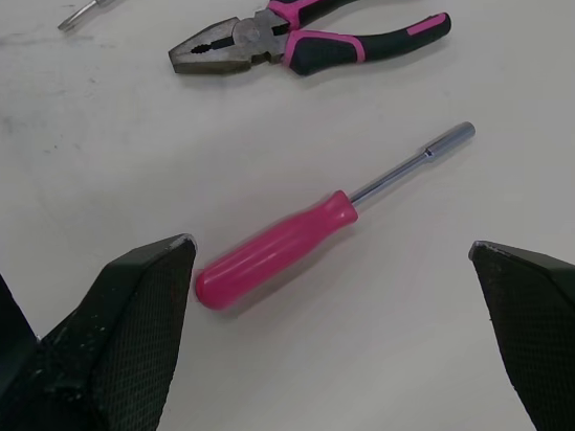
If you measured straight from the surface at x=247, y=44 to the surface at x=62, y=224 with a ruler, what would you get? Use inches. Roughly is fine. 5
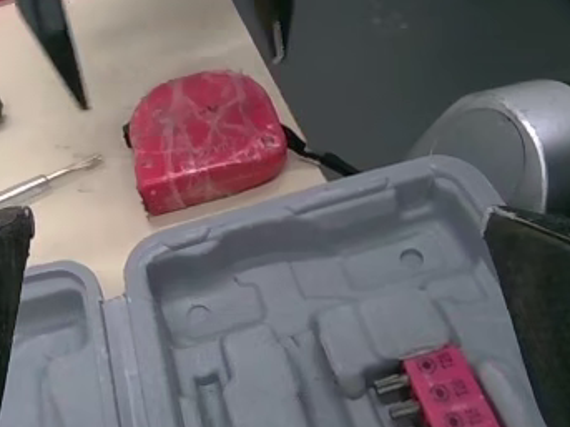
If you measured straight from the surface at x=511, y=213 to the surface at x=309, y=246 with a ruler, what would you get? Use inches. Roughly is fine. 5
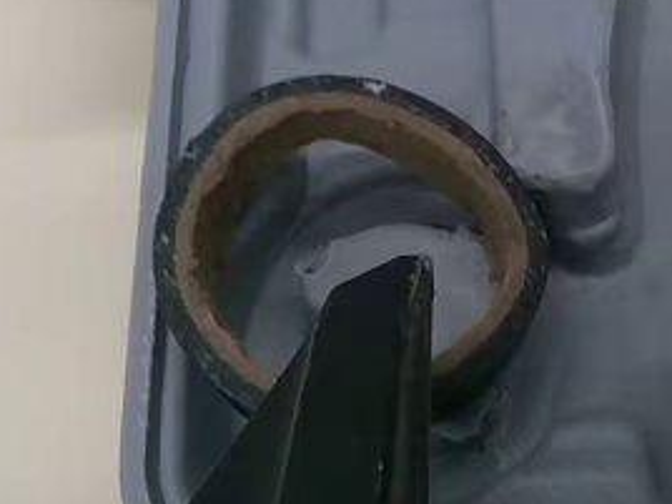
If you measured straight from the surface at x=500, y=191 to the surface at x=658, y=244 with a ruler, what would you get? Use inches. Roughly is fine. 1
